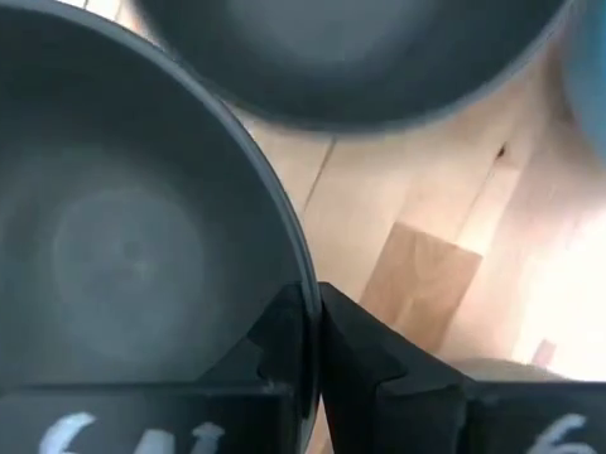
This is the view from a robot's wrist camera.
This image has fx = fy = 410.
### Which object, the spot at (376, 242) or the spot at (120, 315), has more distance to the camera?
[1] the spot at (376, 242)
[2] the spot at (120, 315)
[1]

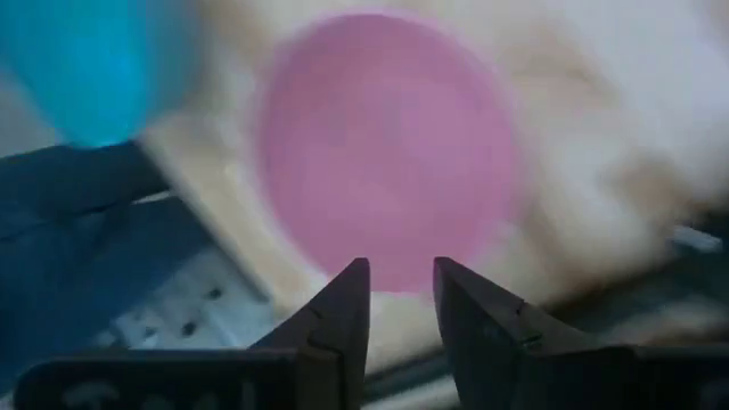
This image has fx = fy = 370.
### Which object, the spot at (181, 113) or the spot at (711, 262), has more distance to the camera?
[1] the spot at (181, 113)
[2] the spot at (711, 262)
[1]

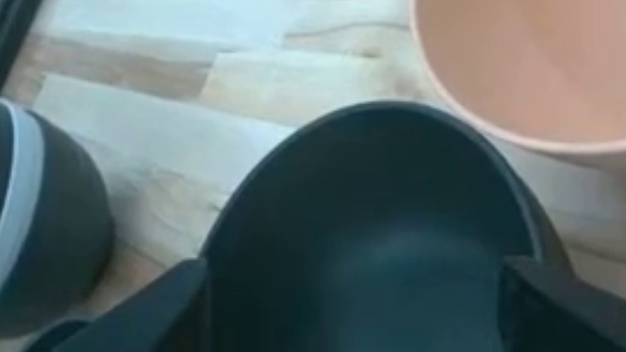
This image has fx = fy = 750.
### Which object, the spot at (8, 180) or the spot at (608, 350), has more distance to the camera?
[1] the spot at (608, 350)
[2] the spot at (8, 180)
[2]

